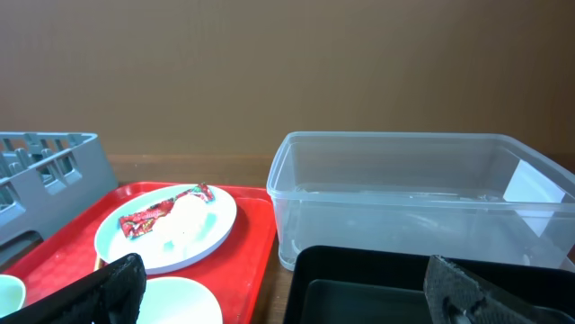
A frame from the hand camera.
**Question:** To sit in the horizontal centre of the image, should the plate at x=164, y=259 move right or left?
**Answer:** Right.

**Question:** Direction check: does moving the black tray at x=356, y=286 to the plate at x=164, y=259 mean going left or right in the image?
**Answer:** Left.

**Question:** Should the gripper move down or up in the image if it needs to close in on the black tray at x=356, y=286?
**Answer:** Down.

**Question:** Would the fingertips end up beyond the plate at x=164, y=259 if the gripper moved forward exactly 0.085 m? (yes/no)
**Answer:** No.

